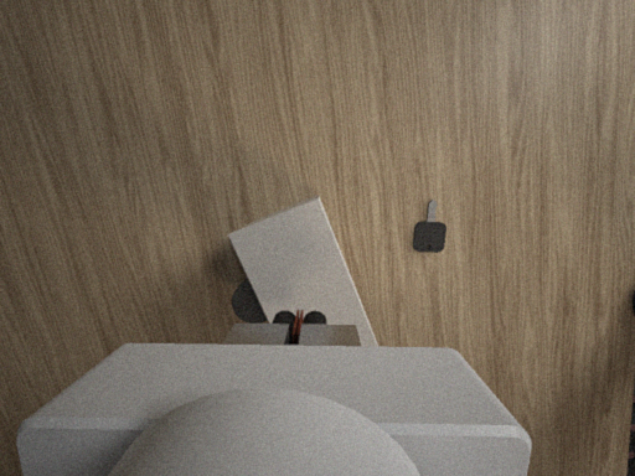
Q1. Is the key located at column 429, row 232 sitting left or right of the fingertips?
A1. right

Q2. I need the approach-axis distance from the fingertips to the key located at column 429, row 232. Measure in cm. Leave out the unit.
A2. 11.4

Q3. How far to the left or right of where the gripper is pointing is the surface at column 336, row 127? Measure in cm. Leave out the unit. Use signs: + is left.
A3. -2.3

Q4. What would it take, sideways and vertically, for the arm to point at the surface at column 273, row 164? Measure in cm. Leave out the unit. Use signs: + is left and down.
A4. [3.1, -9.2]

